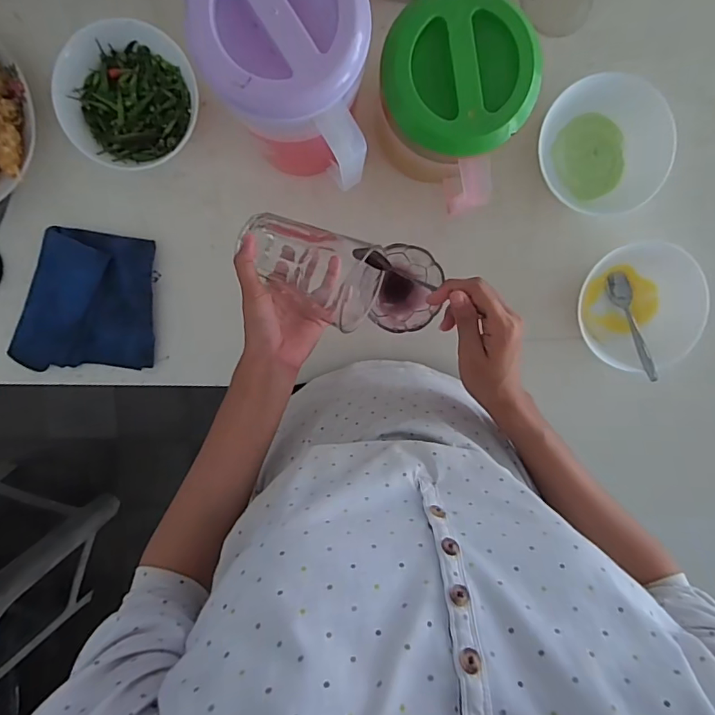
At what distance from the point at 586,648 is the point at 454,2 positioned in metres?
0.464

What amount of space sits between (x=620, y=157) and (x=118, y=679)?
0.641 meters

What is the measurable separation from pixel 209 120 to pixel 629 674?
0.571m

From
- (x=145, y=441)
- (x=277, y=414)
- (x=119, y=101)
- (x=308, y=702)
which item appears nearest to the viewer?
(x=308, y=702)

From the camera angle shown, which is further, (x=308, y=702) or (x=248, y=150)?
(x=248, y=150)

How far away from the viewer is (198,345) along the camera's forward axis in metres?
0.588

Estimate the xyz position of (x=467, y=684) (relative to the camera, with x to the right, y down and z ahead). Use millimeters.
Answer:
(47, 140, 207)

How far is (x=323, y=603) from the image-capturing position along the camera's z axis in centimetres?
22.6

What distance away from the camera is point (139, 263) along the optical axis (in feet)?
1.824

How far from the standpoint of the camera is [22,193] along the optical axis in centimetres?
56.1

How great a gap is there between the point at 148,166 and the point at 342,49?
28.5 cm

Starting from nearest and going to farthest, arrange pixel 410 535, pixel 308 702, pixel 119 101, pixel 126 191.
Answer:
pixel 308 702, pixel 410 535, pixel 119 101, pixel 126 191

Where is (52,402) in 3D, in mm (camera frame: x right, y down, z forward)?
(-886, 132, 1405)

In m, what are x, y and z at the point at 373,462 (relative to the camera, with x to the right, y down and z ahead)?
(0.011, 0.072, 0.330)

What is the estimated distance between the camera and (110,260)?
55.0 centimetres

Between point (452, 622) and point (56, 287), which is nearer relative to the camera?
point (452, 622)

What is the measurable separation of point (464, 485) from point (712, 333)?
53.0 centimetres

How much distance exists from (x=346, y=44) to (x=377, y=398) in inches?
10.81

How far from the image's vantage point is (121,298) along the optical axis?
561 mm

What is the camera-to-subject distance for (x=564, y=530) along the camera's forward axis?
0.280 metres

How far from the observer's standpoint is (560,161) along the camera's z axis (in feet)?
1.836

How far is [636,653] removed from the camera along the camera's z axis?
226 mm

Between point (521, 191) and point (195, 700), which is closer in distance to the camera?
point (195, 700)
